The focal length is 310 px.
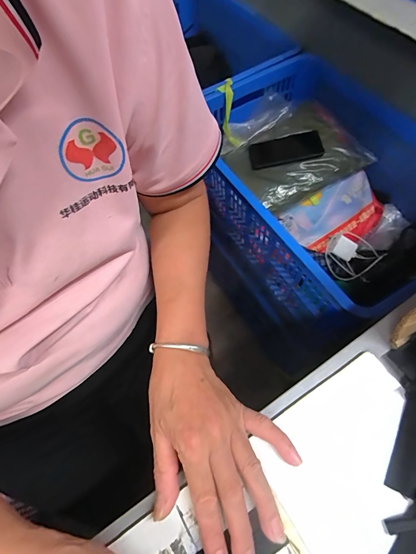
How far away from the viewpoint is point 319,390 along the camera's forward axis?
0.297 meters

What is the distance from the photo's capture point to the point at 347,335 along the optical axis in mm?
628

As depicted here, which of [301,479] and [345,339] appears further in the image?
[345,339]

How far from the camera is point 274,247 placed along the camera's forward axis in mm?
614

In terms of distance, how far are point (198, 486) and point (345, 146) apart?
764 mm

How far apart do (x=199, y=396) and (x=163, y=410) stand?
0.033m

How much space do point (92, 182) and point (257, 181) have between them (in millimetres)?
581

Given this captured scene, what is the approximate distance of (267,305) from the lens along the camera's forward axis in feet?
2.636

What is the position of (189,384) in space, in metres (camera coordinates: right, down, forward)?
(-0.017, 0.096, 0.277)

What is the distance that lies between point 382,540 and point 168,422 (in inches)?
7.36

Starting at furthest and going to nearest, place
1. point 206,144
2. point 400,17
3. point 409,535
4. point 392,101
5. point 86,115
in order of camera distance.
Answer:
point 392,101, point 400,17, point 206,144, point 409,535, point 86,115

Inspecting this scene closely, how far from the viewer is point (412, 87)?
62.0cm

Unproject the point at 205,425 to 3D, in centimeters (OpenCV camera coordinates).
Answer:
(-0.2, 12.3, 25.8)

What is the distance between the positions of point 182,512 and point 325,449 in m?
0.131

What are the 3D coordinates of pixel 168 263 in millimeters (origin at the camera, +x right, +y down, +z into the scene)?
(-45, -15, 349)

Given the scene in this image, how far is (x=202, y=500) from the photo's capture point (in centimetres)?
23.8

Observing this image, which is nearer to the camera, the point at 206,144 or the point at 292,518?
the point at 292,518

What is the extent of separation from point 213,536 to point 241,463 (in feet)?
0.174

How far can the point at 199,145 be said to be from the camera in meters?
0.313

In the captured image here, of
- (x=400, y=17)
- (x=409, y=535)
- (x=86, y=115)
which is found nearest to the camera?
(x=86, y=115)

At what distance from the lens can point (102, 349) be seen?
350 millimetres

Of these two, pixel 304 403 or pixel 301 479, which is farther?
pixel 304 403

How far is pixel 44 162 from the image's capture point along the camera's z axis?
0.205 metres
